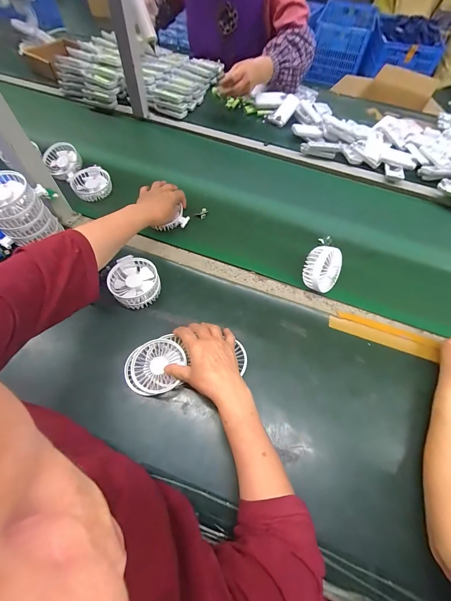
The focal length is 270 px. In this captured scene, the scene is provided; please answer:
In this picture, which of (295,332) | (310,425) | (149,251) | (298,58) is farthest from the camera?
(298,58)

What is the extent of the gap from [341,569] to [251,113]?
1057mm

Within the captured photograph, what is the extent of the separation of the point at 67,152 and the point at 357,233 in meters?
0.737

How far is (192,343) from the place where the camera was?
0.411m

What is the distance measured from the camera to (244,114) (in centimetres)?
83.8

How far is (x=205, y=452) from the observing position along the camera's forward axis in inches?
16.94

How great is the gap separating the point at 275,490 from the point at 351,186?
699 mm

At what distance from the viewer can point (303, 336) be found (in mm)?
510

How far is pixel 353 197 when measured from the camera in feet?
2.251

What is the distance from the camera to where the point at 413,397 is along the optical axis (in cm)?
46.0

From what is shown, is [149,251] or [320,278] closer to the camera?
[320,278]

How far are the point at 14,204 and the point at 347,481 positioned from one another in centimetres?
69.0

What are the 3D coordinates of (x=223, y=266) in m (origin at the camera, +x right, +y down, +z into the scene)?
(-0.004, -0.072, 0.576)

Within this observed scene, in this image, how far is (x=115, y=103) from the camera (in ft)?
2.689

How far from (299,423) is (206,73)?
1055 mm

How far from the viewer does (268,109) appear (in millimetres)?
825

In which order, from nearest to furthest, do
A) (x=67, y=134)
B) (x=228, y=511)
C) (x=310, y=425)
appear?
(x=228, y=511)
(x=310, y=425)
(x=67, y=134)

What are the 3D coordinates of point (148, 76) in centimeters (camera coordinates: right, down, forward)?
(-22.6, -65.6, 79.8)

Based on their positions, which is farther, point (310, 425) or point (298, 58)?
point (298, 58)

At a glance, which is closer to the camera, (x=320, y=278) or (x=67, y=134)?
(x=320, y=278)

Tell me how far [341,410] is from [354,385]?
0.165 ft

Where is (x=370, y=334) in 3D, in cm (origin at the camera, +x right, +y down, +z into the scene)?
(27.4, 6.5, 51.3)

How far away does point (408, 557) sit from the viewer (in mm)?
364
